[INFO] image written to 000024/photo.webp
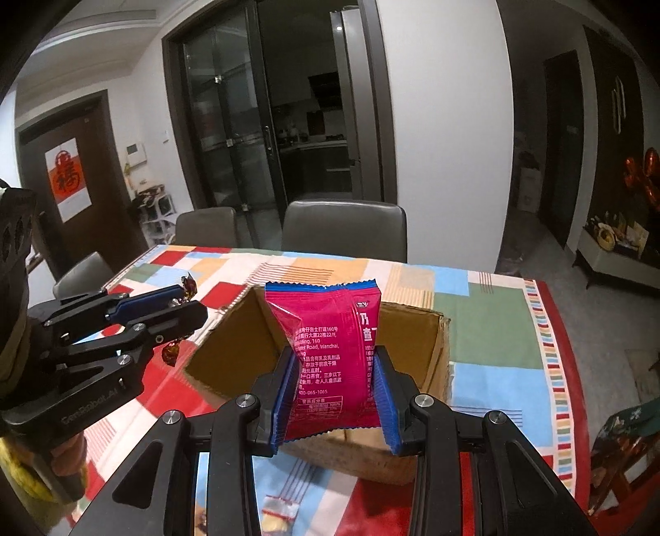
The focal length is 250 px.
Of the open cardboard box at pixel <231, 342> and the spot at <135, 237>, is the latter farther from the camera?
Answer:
Yes.
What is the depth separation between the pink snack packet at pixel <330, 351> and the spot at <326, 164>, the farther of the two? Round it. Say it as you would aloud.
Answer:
One hundred twenty-two inches.
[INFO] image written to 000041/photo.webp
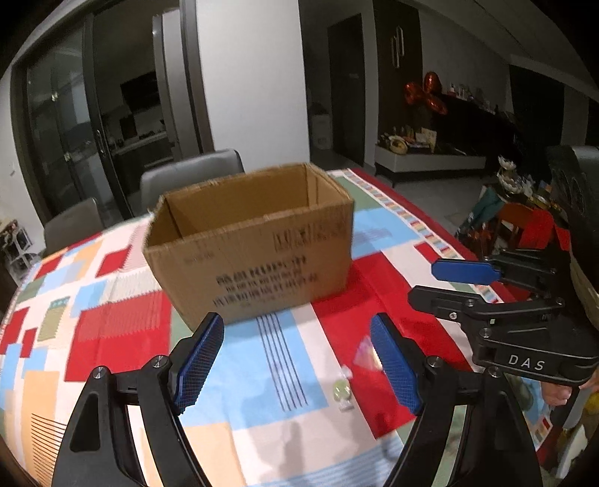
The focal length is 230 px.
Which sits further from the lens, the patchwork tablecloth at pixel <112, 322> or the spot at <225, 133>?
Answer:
The spot at <225, 133>.
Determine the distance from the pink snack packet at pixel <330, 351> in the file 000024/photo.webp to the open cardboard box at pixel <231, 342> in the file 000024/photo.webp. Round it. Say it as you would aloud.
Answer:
Nine inches.
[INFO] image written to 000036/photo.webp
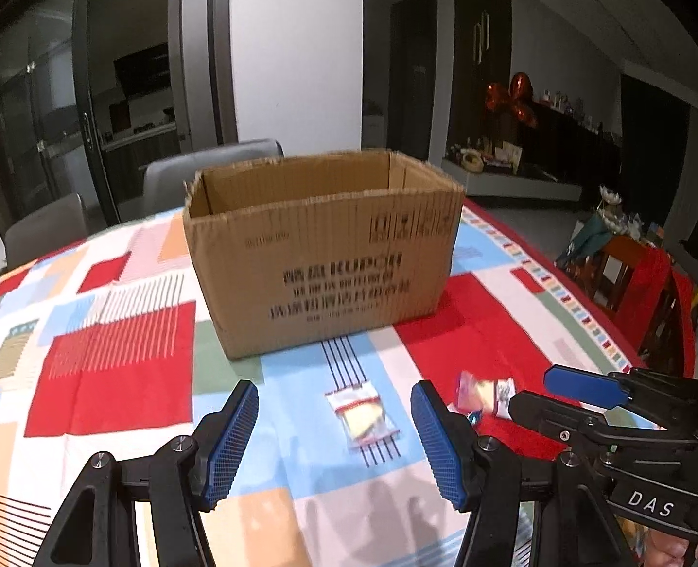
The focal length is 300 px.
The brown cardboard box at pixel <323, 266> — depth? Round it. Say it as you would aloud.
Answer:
Nine inches.
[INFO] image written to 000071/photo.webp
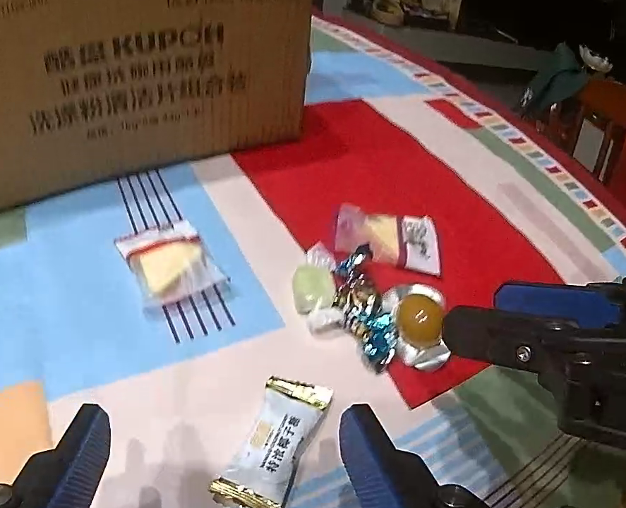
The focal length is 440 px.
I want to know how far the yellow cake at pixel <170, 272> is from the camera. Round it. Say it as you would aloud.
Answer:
Eight inches.
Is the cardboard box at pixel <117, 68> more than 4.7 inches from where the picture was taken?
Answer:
Yes.
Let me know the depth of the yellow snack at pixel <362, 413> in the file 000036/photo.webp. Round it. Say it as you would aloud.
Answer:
Nine inches.
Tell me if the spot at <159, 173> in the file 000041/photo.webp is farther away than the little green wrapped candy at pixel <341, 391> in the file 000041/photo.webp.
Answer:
Yes.
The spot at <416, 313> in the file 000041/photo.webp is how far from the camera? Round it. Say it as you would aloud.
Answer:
Eleven inches.
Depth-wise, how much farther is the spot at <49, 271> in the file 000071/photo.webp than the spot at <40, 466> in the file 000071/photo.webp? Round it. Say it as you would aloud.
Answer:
Five inches.
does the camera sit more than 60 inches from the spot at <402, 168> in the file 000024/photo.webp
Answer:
No.
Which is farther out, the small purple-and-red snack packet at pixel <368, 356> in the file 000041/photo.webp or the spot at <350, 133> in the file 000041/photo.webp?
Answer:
The spot at <350, 133> in the file 000041/photo.webp.
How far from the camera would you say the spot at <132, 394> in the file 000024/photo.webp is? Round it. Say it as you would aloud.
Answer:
Three inches.
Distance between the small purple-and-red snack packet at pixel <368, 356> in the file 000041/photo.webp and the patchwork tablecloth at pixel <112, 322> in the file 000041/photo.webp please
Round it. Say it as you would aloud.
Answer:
Sixteen inches.
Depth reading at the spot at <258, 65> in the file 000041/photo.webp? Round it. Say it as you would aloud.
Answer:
Thirty-eight inches.
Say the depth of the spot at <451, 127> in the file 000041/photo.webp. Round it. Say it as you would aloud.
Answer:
Eighty-five inches.
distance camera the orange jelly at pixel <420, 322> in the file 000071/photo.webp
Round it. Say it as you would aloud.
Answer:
Eight inches.
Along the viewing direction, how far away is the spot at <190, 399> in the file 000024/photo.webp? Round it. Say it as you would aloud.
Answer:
Thirteen inches.
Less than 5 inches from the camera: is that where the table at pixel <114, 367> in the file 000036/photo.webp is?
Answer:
No.
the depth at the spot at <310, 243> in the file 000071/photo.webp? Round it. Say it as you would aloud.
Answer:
Nine inches.
